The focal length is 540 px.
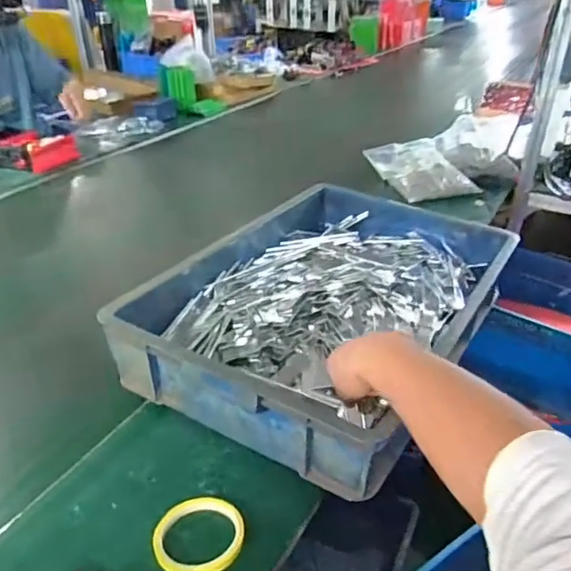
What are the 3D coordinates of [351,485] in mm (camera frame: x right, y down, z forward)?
(76, 233, 610)

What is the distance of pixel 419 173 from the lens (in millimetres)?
1537

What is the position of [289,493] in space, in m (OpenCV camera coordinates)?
(0.004, 0.250, 0.634)

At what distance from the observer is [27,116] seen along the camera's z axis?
76.17 inches

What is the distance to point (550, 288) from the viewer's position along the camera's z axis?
162.4 centimetres

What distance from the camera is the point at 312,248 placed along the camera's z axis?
973 millimetres

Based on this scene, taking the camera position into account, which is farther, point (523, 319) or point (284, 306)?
point (523, 319)

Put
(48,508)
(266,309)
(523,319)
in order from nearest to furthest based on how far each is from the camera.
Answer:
(48,508) → (266,309) → (523,319)

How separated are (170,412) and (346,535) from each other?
2.064ft

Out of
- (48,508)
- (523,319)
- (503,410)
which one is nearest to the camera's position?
(503,410)

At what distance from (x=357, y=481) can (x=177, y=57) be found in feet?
8.287

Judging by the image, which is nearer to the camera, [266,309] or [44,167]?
[266,309]

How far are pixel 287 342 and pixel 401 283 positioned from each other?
224mm

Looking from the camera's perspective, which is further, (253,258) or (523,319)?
(523,319)

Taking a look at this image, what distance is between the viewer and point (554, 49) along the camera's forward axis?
1.412 meters

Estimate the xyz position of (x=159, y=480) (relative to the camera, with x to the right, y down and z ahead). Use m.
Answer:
(-0.154, 0.240, 0.661)

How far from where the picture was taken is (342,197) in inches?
43.19

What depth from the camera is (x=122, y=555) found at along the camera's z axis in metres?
0.577

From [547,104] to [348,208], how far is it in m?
0.781

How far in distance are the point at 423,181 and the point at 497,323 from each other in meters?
0.457

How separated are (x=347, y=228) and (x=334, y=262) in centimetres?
16.4

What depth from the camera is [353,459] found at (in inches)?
23.37

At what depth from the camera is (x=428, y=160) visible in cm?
155.7
